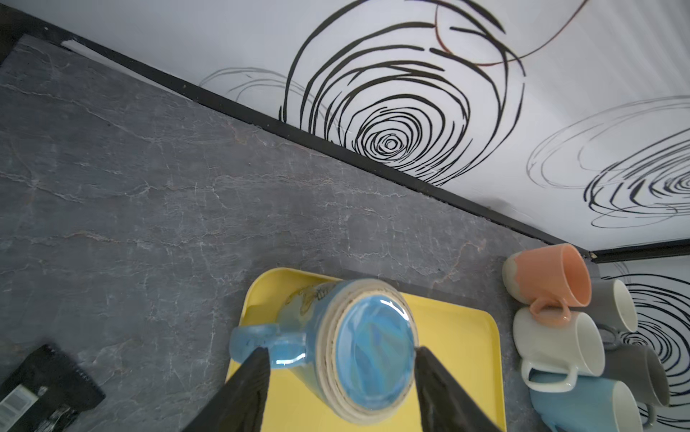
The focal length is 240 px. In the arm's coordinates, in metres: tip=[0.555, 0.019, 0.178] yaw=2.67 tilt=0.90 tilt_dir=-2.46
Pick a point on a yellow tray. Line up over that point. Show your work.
Yellow tray: at (458, 330)
Where the gripper would land: (289, 341)
Error right in the picture ≈ 0.280 m
Error up in the picture ≈ -0.009 m, after correcting for the viewing angle (in raw pixels, the point is above the landing spot)
Picture right, in the arm's axes = (cos(yaw), sin(yaw)) = (cos(2.67), sin(2.67)) = (-0.891, 0.454)
Picture up, in the arm's axes = (-sin(yaw), cos(yaw)) = (-0.454, -0.891)
Move = error right · picture right + error up · picture up = 0.280 · (-0.891, 0.454) + (-0.009) · (-0.454, -0.891) = (-0.245, 0.135) m
New position = tip + move = (0.555, 0.019) + (-0.245, 0.135) = (0.310, 0.154) m
Length of the move = √((-0.245)² + 0.135²) = 0.280 m
Lined up before moving (within 0.02 m)? 0.280 ≥ 0.02, so no
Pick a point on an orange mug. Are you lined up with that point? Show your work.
Orange mug: at (544, 273)
Where the gripper would land: (289, 341)
Error right in the picture ≈ 0.410 m
Error up in the picture ≈ 0.068 m
Picture right, in the arm's axes = (cos(yaw), sin(yaw)) = (cos(2.67), sin(2.67)) = (-0.891, 0.454)
Picture up, in the arm's axes = (-sin(yaw), cos(yaw)) = (-0.454, -0.891)
Move = error right · picture right + error up · picture up = 0.410 · (-0.891, 0.454) + 0.068 · (-0.454, -0.891) = (-0.396, 0.126) m
New position = tip + move = (0.555, 0.019) + (-0.396, 0.126) = (0.159, 0.145) m
Length of the move = √((-0.396)² + 0.126²) = 0.416 m
Lined up (within 0.02 m)? 0.416 ≥ 0.02, so no
